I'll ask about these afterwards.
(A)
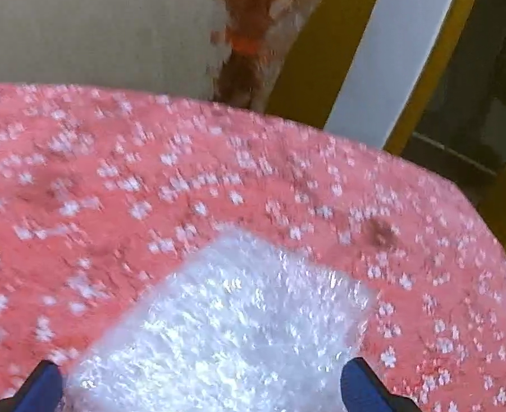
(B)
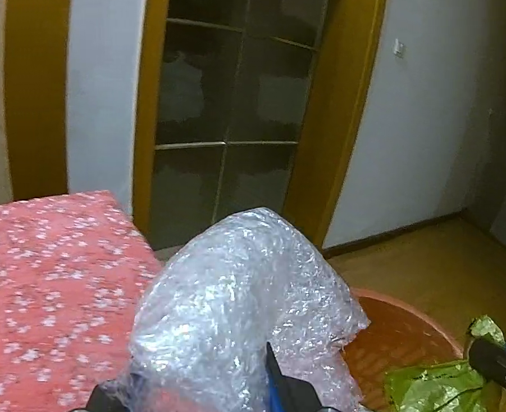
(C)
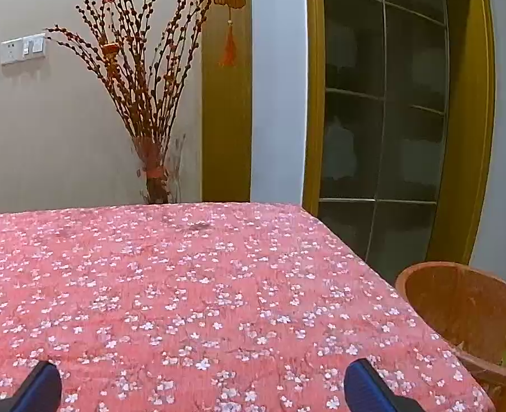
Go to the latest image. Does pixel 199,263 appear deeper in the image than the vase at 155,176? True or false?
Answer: false
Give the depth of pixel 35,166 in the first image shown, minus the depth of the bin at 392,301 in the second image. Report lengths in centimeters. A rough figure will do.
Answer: -21 cm
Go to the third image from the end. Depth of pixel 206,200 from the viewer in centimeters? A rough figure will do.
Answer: about 21 cm
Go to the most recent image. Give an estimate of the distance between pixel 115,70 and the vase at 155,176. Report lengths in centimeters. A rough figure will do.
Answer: about 26 cm
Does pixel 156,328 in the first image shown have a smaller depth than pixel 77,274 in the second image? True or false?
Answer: true
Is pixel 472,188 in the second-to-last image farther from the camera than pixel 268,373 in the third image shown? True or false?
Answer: true
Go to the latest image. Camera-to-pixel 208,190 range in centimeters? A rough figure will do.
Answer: about 115 cm
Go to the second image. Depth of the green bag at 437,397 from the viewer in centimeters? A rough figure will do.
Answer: about 14 cm
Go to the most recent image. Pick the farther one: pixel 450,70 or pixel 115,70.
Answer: pixel 450,70
